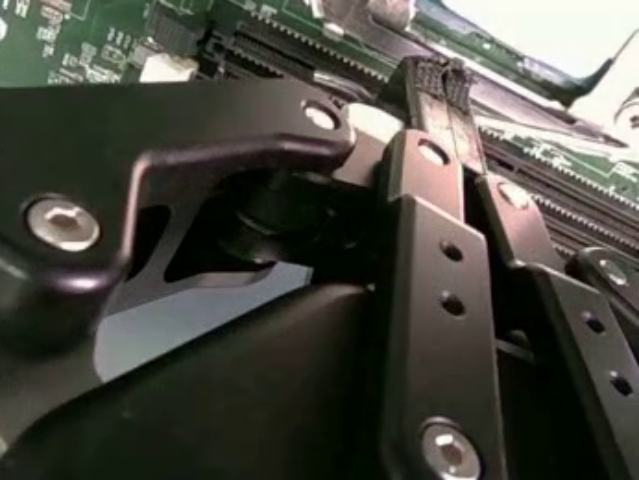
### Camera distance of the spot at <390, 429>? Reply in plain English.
That's 6.8 cm.

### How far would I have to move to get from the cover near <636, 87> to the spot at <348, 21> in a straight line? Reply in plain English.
Best guess: 6.2 cm.

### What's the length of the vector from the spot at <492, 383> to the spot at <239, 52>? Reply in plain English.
Around 10.1 cm.

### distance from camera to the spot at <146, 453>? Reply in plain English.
6.4 cm, roughly.

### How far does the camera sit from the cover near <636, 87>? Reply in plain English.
15.0 cm.

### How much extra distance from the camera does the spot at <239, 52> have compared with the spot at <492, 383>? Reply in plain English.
About 7.7 cm.

